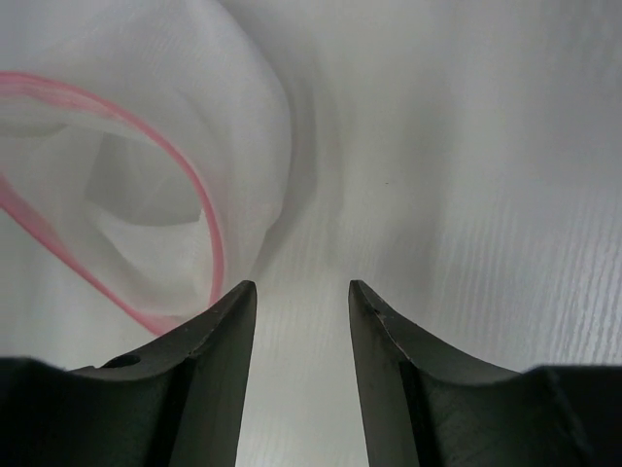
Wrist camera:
Could you check if the spot at pixel column 394, row 114 is closer to the camera than 46 cm?

yes

What is the distance between the camera and the spot at pixel column 187, row 435? A rough figure will do.

7 cm

Quick one: depth of the spot at pixel column 497, row 318? A rough figure will do.

17 cm

What's the depth of the spot at pixel column 232, row 446 in this frame? A rough figure will do.

11 cm

